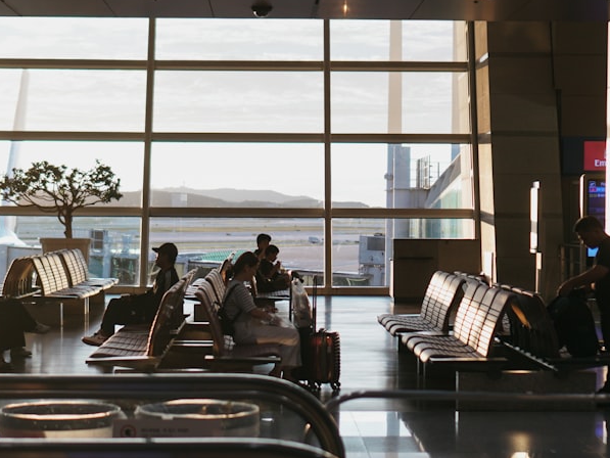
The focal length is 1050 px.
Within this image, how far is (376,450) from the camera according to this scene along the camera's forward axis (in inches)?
263

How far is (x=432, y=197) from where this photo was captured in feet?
66.6

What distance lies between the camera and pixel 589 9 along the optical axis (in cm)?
1111

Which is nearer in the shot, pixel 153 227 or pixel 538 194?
pixel 538 194

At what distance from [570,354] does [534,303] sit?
1.01 meters

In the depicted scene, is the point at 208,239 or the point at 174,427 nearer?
the point at 174,427

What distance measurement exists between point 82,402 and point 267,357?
11.1 feet

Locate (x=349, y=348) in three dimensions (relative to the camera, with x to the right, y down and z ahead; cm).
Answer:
(51, 135, 1192)

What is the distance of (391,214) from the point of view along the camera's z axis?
20298mm

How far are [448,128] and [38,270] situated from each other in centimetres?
1000

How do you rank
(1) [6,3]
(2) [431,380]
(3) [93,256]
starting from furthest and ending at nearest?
(3) [93,256], (1) [6,3], (2) [431,380]

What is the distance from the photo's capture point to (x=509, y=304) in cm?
823

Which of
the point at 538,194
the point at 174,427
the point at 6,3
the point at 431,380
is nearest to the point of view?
the point at 174,427

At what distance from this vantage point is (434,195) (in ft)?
66.7

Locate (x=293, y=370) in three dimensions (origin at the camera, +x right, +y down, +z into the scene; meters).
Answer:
(-0.09, 1.14, 8.43)

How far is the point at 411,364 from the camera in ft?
35.0

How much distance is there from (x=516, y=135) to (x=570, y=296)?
10.6 metres

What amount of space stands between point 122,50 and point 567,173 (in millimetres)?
8692

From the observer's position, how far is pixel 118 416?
4.36m

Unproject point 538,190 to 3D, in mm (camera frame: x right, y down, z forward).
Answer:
(3002, -490, 13603)

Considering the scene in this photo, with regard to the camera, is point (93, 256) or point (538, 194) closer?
point (538, 194)

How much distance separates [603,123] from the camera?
64.8 feet

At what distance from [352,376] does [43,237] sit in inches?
416
